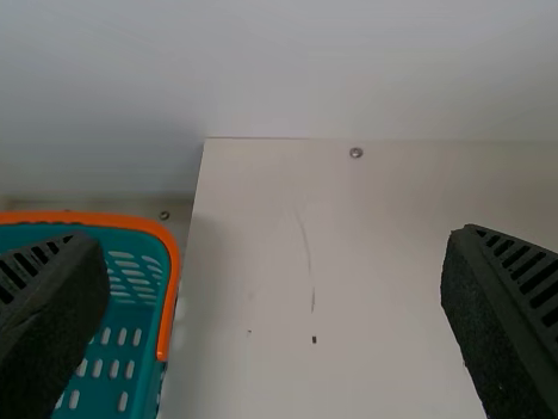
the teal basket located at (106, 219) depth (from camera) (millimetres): 445
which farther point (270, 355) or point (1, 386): point (270, 355)
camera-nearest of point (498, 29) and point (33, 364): point (33, 364)
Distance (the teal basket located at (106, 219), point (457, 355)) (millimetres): 341
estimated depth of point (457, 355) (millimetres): 400
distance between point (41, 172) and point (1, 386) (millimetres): 609
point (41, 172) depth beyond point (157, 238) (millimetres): 200
